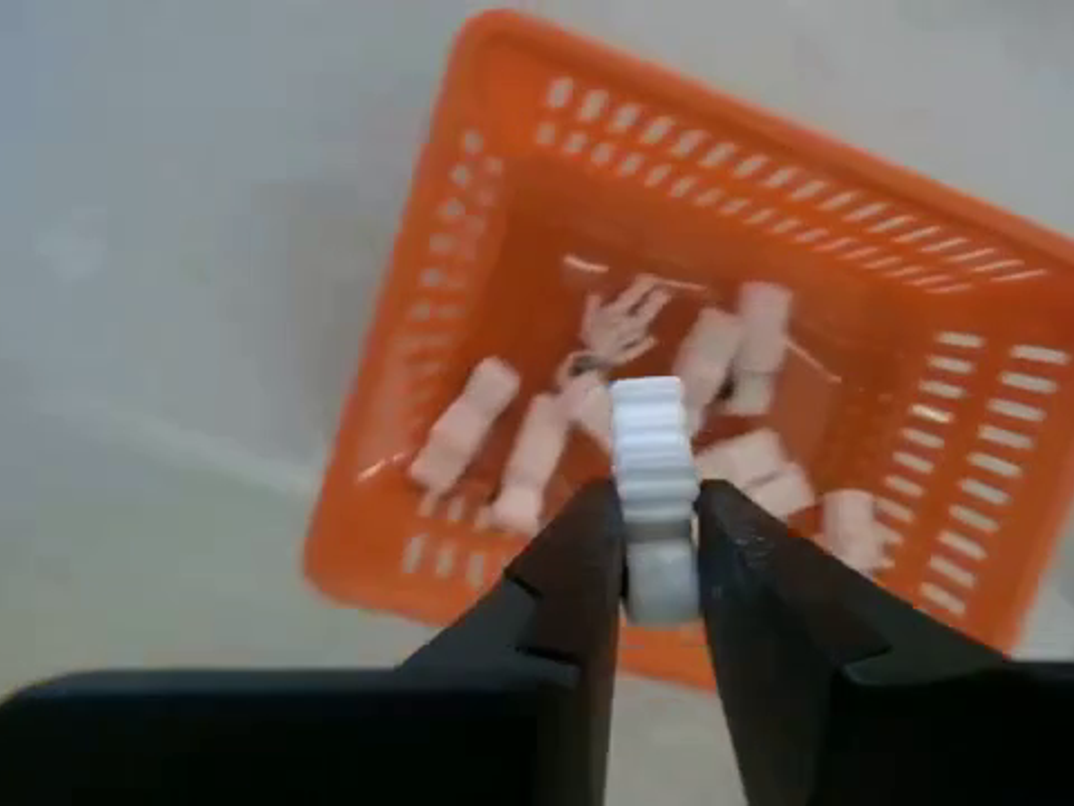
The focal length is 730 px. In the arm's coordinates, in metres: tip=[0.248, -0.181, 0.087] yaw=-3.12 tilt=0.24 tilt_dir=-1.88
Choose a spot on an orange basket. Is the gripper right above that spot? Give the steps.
Orange basket: at (969, 316)
Spot straight below the gripper: (675, 522)
Error right in the image ≈ 0.093 m
Error up in the image ≈ 0.028 m
Image right, in the arm's axes = (cos(yaw), sin(yaw)) = (cos(-3.12), sin(-3.12)) = (-1.000, -0.022)
Image up, in the arm's axes = (-sin(yaw), cos(yaw)) = (0.022, -1.000)
Move = error right × image right + error up × image up = 0.093 × (-1.000, -0.022) + 0.028 × (0.022, -1.000) = (-0.092, -0.030) m
Target = tip + move = (0.248, -0.181) + (-0.092, -0.030) = (0.156, -0.211) m
Distance to move = √((-0.092)² + (-0.030)²) = 0.097 m
Lined up (within 0.02 m)? 0.097 ≥ 0.02, so no
